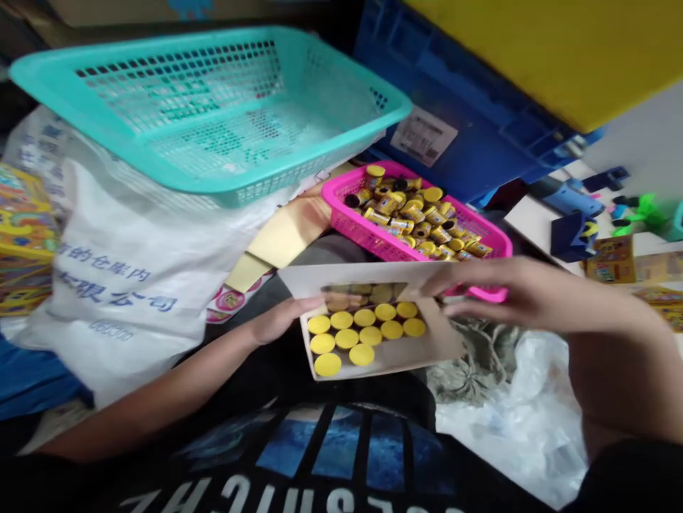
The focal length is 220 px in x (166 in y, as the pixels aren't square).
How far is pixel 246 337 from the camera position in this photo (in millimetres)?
264

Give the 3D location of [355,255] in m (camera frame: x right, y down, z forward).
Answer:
(0.025, -0.003, 0.382)

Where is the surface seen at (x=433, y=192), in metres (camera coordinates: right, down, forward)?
(0.170, -0.154, 0.396)

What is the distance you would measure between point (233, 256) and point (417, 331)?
28.8 cm

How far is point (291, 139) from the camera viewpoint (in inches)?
14.35

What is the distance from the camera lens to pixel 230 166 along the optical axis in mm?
323

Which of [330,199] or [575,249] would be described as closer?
[330,199]

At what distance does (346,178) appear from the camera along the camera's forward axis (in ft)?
1.196

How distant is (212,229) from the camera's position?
0.279 m

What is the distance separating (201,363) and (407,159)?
56.2 cm

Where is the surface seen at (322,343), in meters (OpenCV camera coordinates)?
(-0.024, 0.152, 0.297)

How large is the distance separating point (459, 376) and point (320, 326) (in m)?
0.454

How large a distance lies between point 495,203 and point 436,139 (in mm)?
666

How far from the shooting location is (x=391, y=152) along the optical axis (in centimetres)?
47.8

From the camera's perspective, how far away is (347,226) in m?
0.385

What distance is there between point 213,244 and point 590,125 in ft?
1.593

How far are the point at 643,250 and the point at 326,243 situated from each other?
0.752 metres

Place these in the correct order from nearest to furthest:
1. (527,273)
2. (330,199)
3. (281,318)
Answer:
1. (527,273)
2. (281,318)
3. (330,199)

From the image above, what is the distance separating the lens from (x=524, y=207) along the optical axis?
1.833ft

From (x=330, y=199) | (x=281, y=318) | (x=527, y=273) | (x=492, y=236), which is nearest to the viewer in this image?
(x=527, y=273)

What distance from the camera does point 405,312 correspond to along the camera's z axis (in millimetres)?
319
